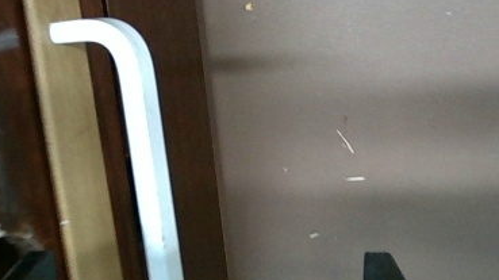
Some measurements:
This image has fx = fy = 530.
Input: Give me the in-plane correction for aiming the gripper at the brass plate near <70, 142>. Give it in millimetres. No need to be exact. Answer in JSON. Positive means left and down.
Output: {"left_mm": 50, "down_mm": -34}
Input: Tell me how far the end effector's fingertips are from the white bar handle near <145, 142>. Give it in millimetres. No need to be exact. Answer in JSON.
Output: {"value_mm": 45}
Input: how far till the fingertips are even with the brass plate near <70, 142>
Give it in millimetres. No need to be exact. Answer in JSON.
Output: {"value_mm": 21}
